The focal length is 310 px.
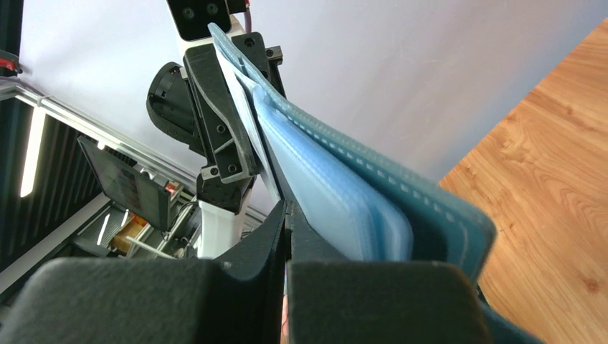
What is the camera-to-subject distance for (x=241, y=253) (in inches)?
3.37

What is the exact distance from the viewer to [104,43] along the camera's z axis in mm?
631

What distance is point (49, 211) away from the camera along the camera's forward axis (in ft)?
11.598

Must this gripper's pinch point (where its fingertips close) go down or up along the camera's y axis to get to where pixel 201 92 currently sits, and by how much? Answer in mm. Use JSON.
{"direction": "up", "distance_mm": 71}

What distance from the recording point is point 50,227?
371.1 centimetres

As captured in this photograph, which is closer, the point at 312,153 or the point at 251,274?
the point at 251,274

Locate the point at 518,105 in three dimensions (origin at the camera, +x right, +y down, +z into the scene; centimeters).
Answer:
(40.5, -12.0, 56.9)

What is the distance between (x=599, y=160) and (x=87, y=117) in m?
0.952

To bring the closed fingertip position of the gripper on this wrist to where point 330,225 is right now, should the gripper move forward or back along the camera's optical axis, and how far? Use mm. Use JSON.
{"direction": "back", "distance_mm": 51}

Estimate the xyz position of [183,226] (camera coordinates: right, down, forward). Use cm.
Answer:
(-173.4, 83.3, 451.7)

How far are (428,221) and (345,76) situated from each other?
586 mm

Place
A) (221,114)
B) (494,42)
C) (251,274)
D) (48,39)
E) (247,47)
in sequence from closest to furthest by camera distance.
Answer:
(251,274) → (221,114) → (247,47) → (494,42) → (48,39)

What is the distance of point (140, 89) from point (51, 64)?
20.0 cm

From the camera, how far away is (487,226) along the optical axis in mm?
66

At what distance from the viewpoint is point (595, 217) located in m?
0.359

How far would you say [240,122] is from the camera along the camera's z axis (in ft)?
0.608

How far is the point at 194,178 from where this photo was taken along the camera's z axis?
767 mm

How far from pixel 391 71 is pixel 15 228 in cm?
408.8

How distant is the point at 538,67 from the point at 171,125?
0.651 m

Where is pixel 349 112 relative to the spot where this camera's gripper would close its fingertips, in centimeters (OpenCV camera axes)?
(10.9, -14.3, 50.9)

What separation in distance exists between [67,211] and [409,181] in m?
4.852

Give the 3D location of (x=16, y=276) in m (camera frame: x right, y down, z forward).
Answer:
(-3.117, 1.172, 3.353)

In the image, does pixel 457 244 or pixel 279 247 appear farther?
pixel 279 247

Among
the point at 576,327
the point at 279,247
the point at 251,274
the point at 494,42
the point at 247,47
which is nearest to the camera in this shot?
the point at 251,274

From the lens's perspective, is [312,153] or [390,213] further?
[312,153]

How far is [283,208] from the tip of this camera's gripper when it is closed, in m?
0.015

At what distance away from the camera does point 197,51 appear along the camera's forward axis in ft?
0.709
